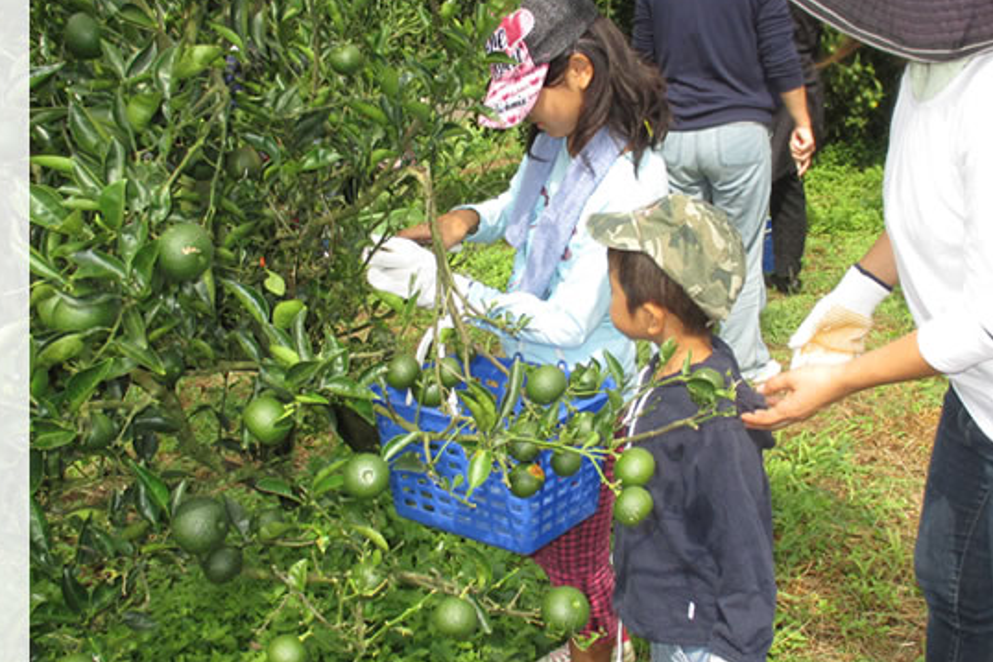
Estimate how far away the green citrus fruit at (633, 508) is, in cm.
154.1
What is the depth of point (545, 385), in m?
1.552
